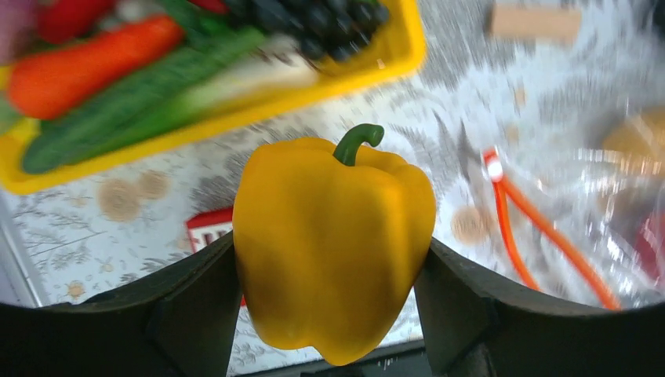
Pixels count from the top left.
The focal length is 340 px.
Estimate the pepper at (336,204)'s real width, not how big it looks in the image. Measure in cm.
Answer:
7.1 cm
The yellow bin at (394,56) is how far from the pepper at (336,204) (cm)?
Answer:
20.1 cm
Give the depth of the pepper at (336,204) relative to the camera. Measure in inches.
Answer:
4.3 in
